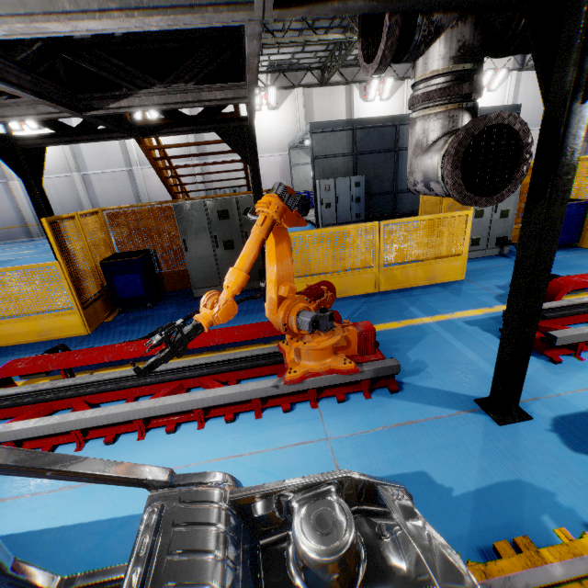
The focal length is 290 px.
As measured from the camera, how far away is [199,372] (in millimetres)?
3762

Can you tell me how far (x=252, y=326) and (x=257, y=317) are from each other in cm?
167

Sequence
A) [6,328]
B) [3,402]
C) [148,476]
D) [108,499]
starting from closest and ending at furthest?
[148,476], [108,499], [3,402], [6,328]

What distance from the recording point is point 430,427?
3.01m

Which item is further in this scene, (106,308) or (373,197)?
(373,197)

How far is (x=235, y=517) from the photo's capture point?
1.29 metres

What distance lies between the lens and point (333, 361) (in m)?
3.42

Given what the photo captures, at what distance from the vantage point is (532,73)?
2212 centimetres

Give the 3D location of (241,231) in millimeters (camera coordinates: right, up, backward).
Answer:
(-1215, 1447, -6762)

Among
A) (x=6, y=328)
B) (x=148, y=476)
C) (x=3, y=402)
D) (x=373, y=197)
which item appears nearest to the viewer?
(x=148, y=476)

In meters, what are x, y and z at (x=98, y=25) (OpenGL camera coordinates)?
(-1.08, 1.49, -1.63)

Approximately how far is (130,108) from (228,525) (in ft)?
13.6

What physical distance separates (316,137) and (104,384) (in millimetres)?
12669

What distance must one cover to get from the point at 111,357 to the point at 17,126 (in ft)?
79.4

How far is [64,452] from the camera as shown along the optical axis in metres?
3.17

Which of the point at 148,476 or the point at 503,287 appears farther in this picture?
the point at 503,287

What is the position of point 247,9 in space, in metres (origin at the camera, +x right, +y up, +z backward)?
(-0.26, 1.61, -1.66)

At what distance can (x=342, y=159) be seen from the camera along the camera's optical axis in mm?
13414

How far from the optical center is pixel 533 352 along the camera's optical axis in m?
3.96

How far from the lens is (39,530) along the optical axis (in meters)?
2.44

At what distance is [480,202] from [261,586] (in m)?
2.55

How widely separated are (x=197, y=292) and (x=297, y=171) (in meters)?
16.0

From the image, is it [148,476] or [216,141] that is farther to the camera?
[216,141]
